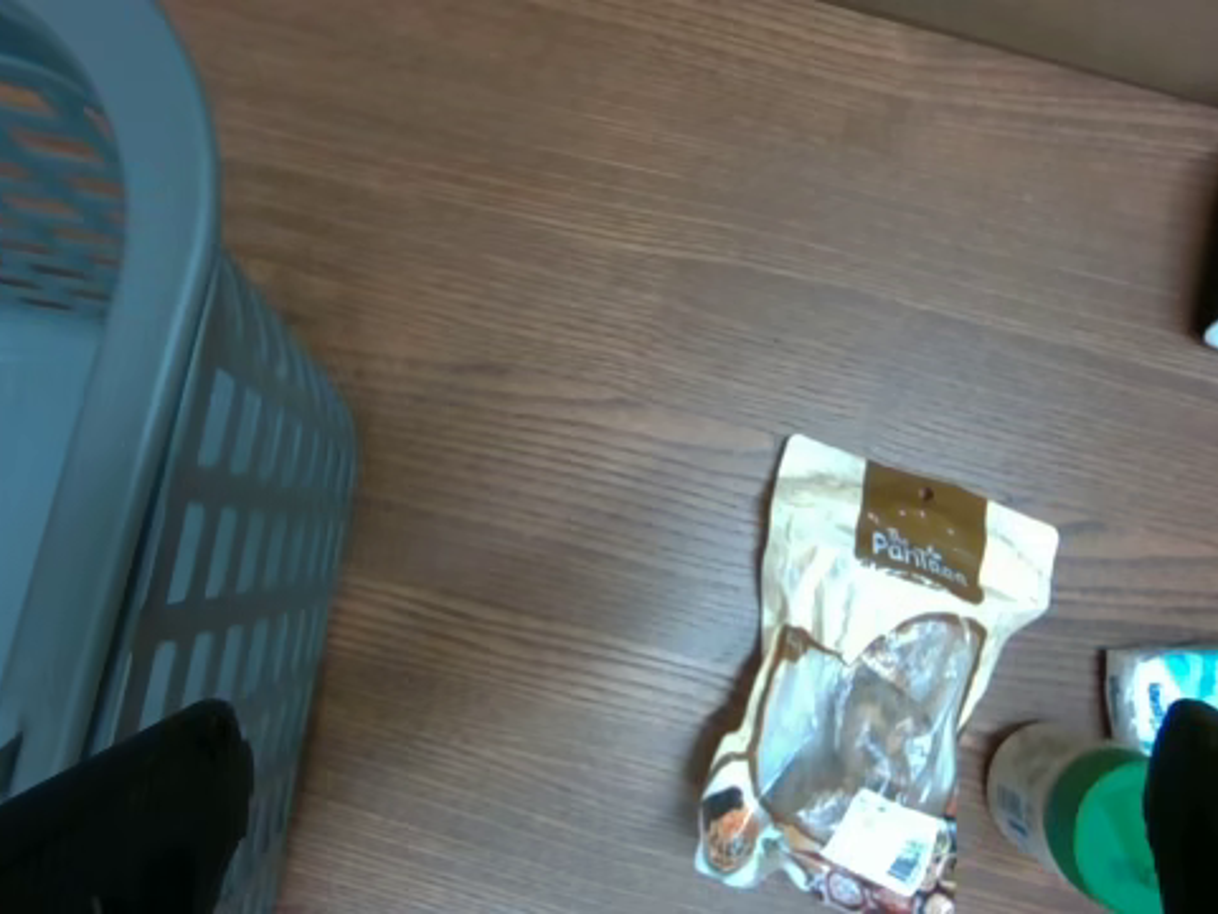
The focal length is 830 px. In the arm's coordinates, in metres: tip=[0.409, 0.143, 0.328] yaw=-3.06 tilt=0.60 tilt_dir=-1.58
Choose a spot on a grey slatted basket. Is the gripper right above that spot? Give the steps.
Grey slatted basket: pixel (97, 427)
Going straight down, the gripper lands at: (610, 617)
Gap right in the image ≈ -0.101 m
Gap up in the image ≈ 0.045 m
Image right, in the arm's axes = (cos(yaw), sin(yaw)) = (cos(-3.06), sin(-3.06)) = (-0.997, -0.082)
Image up, in the arm's axes = (-sin(yaw), cos(yaw)) = (0.082, -0.997)
Move = gap right · image right + gap up · image up = -0.101 · (-0.997, -0.082) + 0.045 · (0.082, -0.997) = (0.104, -0.037) m
Target = tip + move = (0.409, 0.143) + (0.104, -0.037) = (0.513, 0.106) m
Distance to move = √(0.104² + (-0.037)²) = 0.110 m
Lined up (within 0.02 m)? 0.110 ≥ 0.02, so no
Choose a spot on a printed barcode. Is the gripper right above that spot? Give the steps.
Printed barcode: pixel (902, 867)
Going straight down, the gripper lands at: (610, 617)
Gap right in the image ≈ 0.139 m
Gap up in the image ≈ -0.114 m
Image right, in the arm's axes = (cos(yaw), sin(yaw)) = (cos(-3.06), sin(-3.06)) = (-0.997, -0.082)
Image up, in the arm's axes = (-sin(yaw), cos(yaw)) = (0.082, -0.997)
Move = gap right · image right + gap up · image up = 0.139 · (-0.997, -0.082) + (-0.114) · (0.082, -0.997) = (-0.148, 0.102) m
Target = tip + move = (0.409, 0.143) + (-0.148, 0.102) = (0.261, 0.245) m
Distance to move = √((-0.148)² + 0.102²) = 0.180 m
Lined up (within 0.02 m)? 0.180 ≥ 0.02, so no
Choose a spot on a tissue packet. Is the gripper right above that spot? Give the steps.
Tissue packet: pixel (909, 567)
Going straight down, the gripper lands at: (610, 617)
Gap right in the image ≈ 0.146 m
Gap up in the image ≈ 0.027 m
Image right, in the arm's axes = (cos(yaw), sin(yaw)) = (cos(-3.06), sin(-3.06)) = (-0.997, -0.082)
Image up, in the arm's axes = (-sin(yaw), cos(yaw)) = (0.082, -0.997)
Move = gap right · image right + gap up · image up = 0.146 · (-0.997, -0.082) + 0.027 · (0.082, -0.997) = (-0.143, -0.039) m
Target = tip + move = (0.409, 0.143) + (-0.143, -0.039) = (0.266, 0.104) m
Distance to move = √((-0.143)² + (-0.039)²) = 0.148 m
Lined up (within 0.02 m)? 0.148 ≥ 0.02, so no
